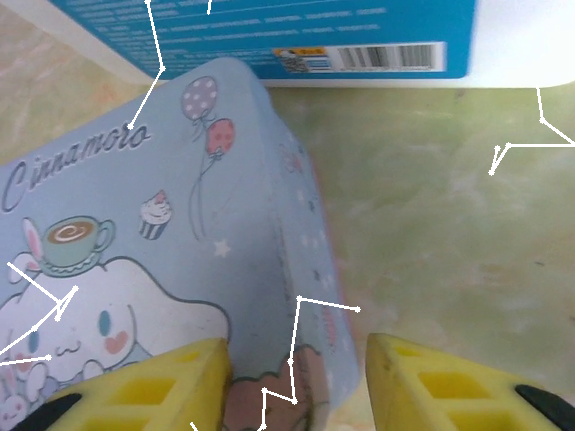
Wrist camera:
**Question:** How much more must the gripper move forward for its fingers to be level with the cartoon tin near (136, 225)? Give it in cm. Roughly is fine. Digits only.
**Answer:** 4

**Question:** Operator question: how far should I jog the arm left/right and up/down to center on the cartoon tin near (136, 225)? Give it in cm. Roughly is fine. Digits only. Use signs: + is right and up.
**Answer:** [-6, +2]

